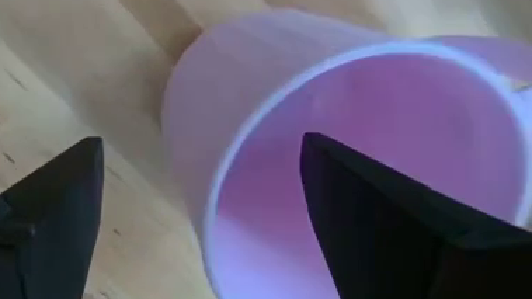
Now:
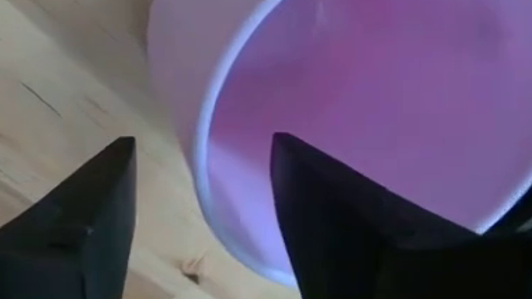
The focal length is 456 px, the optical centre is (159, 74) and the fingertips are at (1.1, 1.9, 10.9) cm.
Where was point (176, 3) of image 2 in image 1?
[189, 91]
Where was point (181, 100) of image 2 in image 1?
[194, 169]
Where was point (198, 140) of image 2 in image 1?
[208, 205]
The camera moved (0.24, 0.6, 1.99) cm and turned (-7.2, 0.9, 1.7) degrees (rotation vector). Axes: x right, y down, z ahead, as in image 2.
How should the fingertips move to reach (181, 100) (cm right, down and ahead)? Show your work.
Match in image 1: (194, 169)
Lens distortion: small
Corrected for the turn = (194, 169) rotated by (7.2, -0.9, -1.7) degrees = (188, 109)
Disparity in y = 109 - 100 = 9 px, too small to triangulate
Depth by eye ~ 9.9 cm
Right of the camera = (x - centre x) * depth / focal length = (181 - 159) * 9.9 / 456 = 0.5 cm
Down from the camera = (y - centre y) * depth / focal length = (100 - 74) * 9.9 / 456 = 0.6 cm
Offset = (right, down, depth) - fingertips = (0.5, 0.6, 9.9) - (1.1, 1.9, 10.9) = (-0.6, -1.3, -1.0) cm
Between the fingers? maybe
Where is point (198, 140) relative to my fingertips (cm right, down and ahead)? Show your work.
Match in image 1: (208, 205)
Lens distortion: small
Corrected for the turn = (208, 205) rotated by (7.2, -0.9, -1.7) degrees = (202, 143)
Disparity in x = 202 - 198 = 4 px, too small to triangulate
Depth by eye ~ 8.5 cm
Right of the camera = (x - centre x) * depth / focal length = (198 - 159) * 8.5 / 456 = 0.7 cm
Down from the camera = (y - centre y) * depth / focal length = (140 - 74) * 8.5 / 456 = 1.2 cm
Offset = (right, down, depth) - fingertips = (0.7, 1.2, 8.5) - (1.1, 1.9, 10.9) = (-0.4, -0.7, -2.4) cm
Between the fingers? maybe
